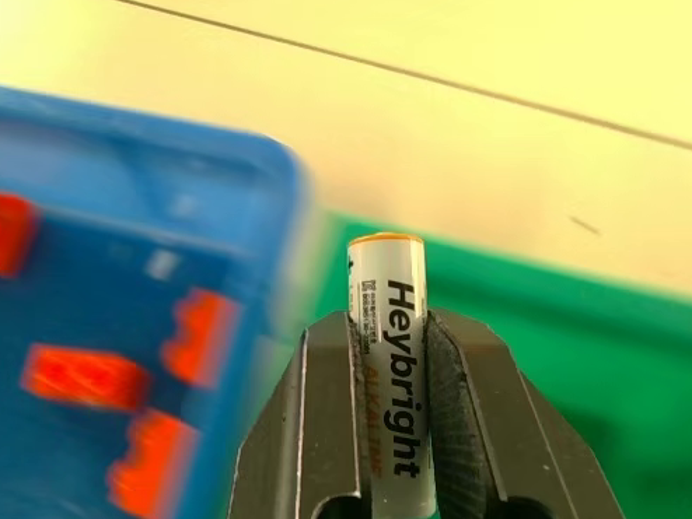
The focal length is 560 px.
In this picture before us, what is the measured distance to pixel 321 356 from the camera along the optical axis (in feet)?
0.25

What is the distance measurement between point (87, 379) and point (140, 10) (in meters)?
0.18

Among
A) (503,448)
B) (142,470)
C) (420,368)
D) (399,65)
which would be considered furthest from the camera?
(399,65)

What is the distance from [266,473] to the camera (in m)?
0.06

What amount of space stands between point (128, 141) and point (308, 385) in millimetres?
154

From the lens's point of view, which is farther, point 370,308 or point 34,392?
point 34,392

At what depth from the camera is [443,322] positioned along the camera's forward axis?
0.09 metres

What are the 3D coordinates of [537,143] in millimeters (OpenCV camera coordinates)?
(79, -48, 237)

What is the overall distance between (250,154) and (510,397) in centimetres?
13.1

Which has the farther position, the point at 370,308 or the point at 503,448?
the point at 370,308

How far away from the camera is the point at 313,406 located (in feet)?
0.22

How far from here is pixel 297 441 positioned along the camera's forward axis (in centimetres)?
6.2

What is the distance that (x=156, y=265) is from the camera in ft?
0.69

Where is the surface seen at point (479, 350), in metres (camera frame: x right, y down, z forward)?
(0.018, 0.013, 0.077)

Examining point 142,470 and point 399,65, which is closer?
point 142,470

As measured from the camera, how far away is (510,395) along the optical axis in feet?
0.23

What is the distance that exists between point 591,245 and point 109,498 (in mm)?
193

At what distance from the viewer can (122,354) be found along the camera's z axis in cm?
19.6

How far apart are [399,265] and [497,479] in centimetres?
4.4

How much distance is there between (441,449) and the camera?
78 mm

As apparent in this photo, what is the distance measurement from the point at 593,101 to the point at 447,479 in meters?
0.22

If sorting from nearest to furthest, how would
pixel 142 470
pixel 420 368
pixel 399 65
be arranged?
1. pixel 420 368
2. pixel 142 470
3. pixel 399 65

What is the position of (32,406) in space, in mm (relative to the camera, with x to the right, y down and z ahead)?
(-114, 53, 190)
